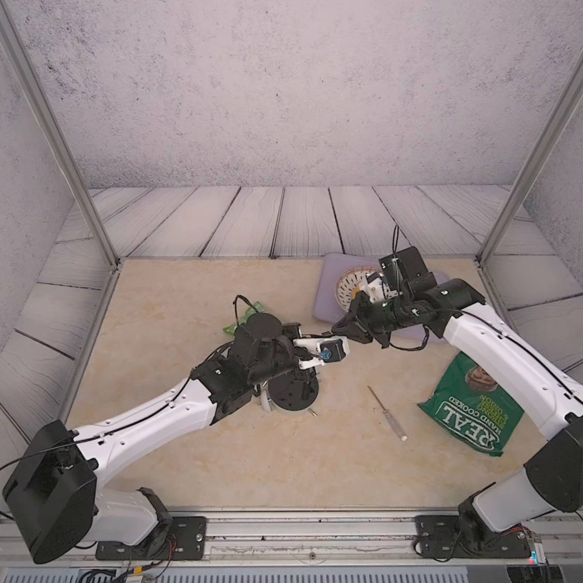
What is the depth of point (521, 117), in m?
0.933
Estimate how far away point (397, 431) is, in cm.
87.5
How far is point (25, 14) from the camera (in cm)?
77.5
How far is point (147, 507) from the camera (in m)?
0.634
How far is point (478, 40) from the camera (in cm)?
81.5
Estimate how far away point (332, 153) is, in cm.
100.6
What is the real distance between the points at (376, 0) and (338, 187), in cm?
42.7
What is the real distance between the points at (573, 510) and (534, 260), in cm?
76.7
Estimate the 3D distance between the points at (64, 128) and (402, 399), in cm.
104.0
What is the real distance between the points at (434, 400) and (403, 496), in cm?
22.6
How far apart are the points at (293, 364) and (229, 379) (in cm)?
12.4
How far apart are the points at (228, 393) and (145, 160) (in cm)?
71.6
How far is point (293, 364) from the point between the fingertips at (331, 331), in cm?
14.4
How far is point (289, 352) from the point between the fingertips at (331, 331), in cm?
14.5
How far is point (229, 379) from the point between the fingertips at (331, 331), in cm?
26.2
